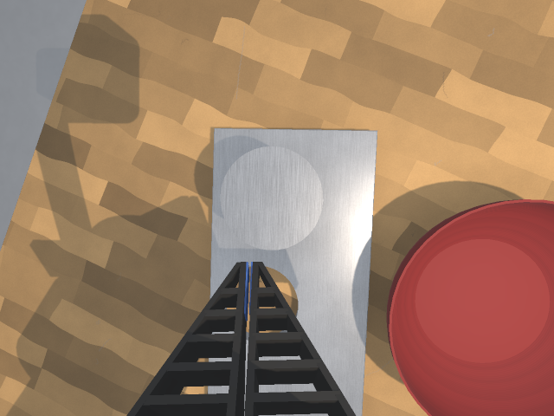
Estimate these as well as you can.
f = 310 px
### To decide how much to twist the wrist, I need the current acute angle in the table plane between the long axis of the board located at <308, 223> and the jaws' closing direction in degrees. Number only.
87

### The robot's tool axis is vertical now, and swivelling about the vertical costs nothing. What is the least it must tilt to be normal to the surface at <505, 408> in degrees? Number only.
56

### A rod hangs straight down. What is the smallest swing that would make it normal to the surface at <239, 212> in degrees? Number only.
0

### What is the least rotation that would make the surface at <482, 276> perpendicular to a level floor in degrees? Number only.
90

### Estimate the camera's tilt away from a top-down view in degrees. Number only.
7

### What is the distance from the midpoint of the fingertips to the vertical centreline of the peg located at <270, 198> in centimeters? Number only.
2.5

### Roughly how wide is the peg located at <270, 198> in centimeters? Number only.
5.3

